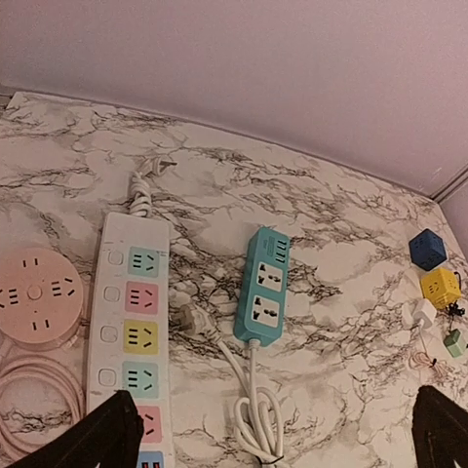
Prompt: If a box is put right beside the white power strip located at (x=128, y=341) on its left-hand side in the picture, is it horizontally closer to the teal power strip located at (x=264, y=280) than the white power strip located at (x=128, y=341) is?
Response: No

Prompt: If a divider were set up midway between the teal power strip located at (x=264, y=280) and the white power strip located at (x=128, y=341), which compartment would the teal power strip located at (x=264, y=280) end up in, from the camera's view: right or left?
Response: Right

